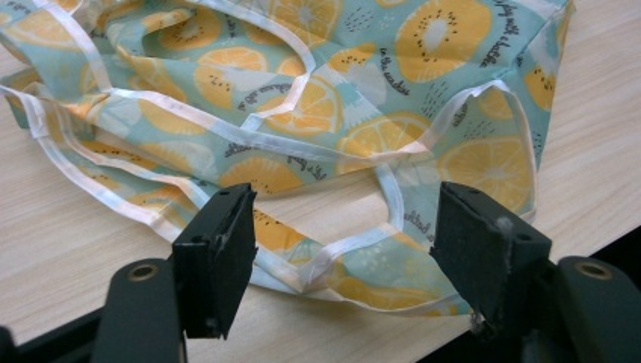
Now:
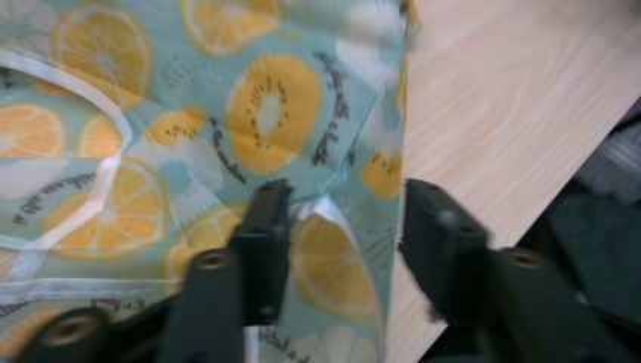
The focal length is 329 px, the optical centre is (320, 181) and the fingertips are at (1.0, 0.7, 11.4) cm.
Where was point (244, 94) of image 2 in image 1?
[413, 23]
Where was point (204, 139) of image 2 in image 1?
[373, 65]
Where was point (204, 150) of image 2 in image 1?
[372, 74]
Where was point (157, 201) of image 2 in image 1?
[333, 108]
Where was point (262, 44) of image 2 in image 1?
out of view
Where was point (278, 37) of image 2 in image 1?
out of view
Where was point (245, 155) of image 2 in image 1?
[412, 70]
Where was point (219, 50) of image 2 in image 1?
[396, 1]
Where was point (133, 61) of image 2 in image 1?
[326, 11]
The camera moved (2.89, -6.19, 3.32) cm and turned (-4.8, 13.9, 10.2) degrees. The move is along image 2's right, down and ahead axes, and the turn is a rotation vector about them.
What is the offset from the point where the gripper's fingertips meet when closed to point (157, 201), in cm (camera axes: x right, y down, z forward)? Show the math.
Same point in image 1: (333, 108)
Lens distortion: small
Without the rotation = (333, 108) rotated by (4.8, -13.9, -10.2) degrees = (235, 82)
Parallax in y = 82 - 201 = -119 px
Pixels from centre = 82 - 181 = -99 px
Depth = (focal length * move down - pixels from centre * move ahead) / parallax = (329 * (-6.19) - (-99) * 3.32) / (-119) = (-2036.51 - (-328.68)) / (-119) = -1707.83 / (-119) = 14.4 cm
Right of the camera = (x - centre x) * depth / focal length = (157 - 320) * 14.4 / 329 = -7.1 cm
Down from the camera = (y - centre y) * depth / focal length = (201 - 181) * 14.4 / 329 = 0.9 cm
From the fingertips = (right, down, depth) - fingertips = (-7.1, 0.9, 14.4) - (1.0, 0.7, 11.4) = (-8.1, 0.2, 3.0) cm
Between the fingers? no
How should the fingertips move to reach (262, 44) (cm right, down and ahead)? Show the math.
Same point in image 1: out of view, so can't triangulate
Depth by eye ≈ 14.5 cm
Right of the camera = (x - centre x) * depth / focal length = (262 - 320) * 14.5 / 329 = -2.6 cm
Down from the camera = (y - centre y) * depth / focal length = (44 - 181) * 14.5 / 329 = -6.0 cm
From the fingertips = (right, down, depth) - fingertips = (-2.6, -6.0, 14.5) - (1.0, 0.7, 11.4) = (-3.6, -6.7, 3.1) cm
Between the fingers? no
